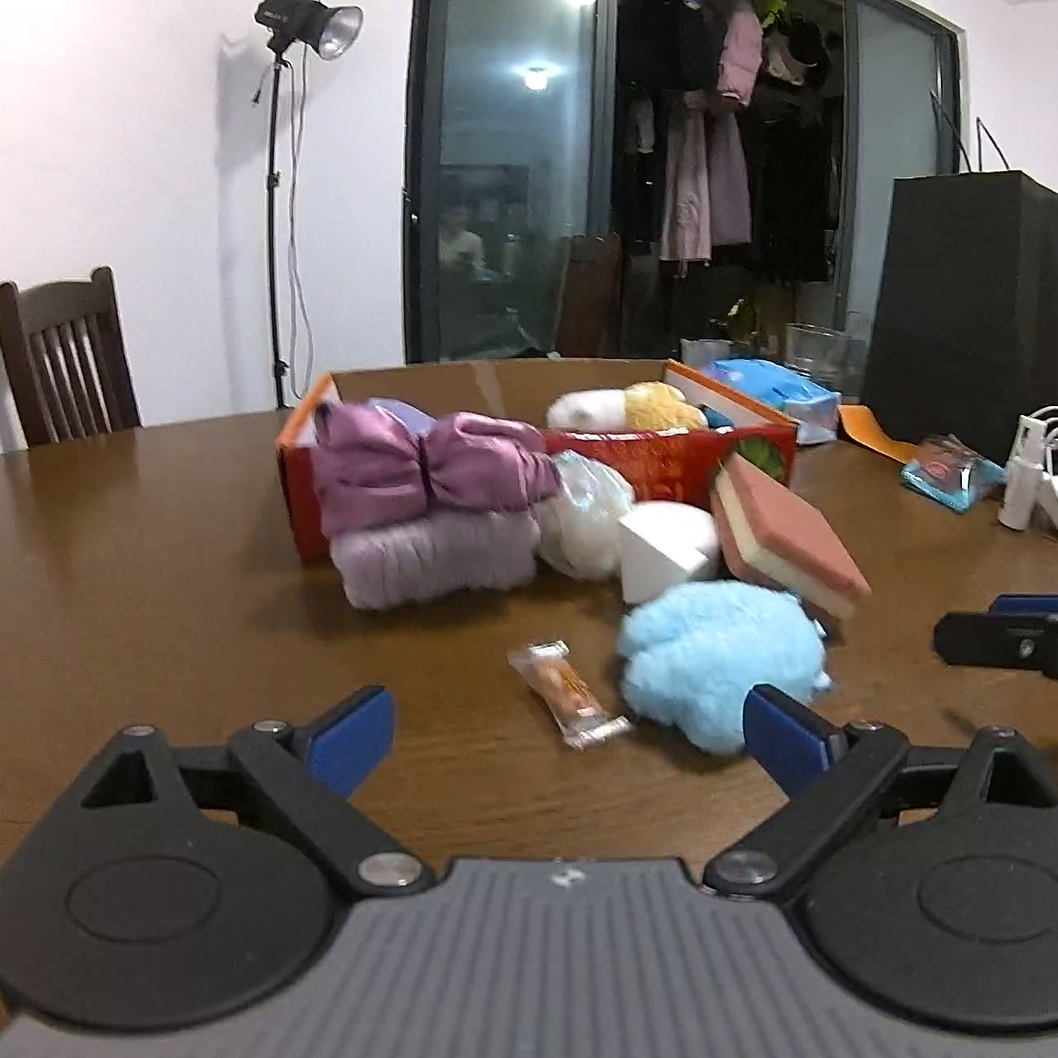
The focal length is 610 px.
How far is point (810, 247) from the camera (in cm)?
303.7
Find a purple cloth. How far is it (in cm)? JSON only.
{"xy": [377, 475], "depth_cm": 26.3}
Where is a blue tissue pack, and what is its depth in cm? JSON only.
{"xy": [810, 405], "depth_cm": 55.0}
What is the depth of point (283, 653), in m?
0.261
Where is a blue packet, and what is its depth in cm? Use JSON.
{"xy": [946, 472], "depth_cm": 47.4}
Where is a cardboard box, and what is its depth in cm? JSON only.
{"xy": [522, 391], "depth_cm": 54.4}
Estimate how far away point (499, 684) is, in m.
0.253
